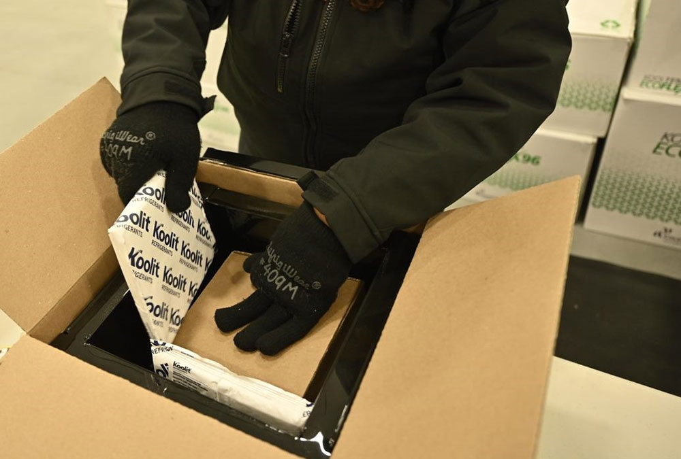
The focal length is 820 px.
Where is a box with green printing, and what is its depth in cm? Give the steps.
Position in the image: (538, 166)
Edges: (451, 207), (595, 141)
Size in pixels = sqrt((595 - 451)**2 + (207 - 141)**2) = 158 px
Actual size ~ 33.1 cm
Depth = focal length * actual size / size in pixels = 820 * 33.1 / 158 = 171.8 cm
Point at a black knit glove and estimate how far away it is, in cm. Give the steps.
Position in the image: (289, 284)
Edges: (245, 349), (327, 227)
Size in pixels = sqrt((327 - 245)**2 + (349 - 227)**2) = 147 px
Actual size ~ 16.5 cm
Depth = focal length * actual size / size in pixels = 820 * 16.5 / 147 = 92.0 cm
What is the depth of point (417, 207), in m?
0.890
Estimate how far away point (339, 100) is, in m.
1.023
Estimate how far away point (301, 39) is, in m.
0.990
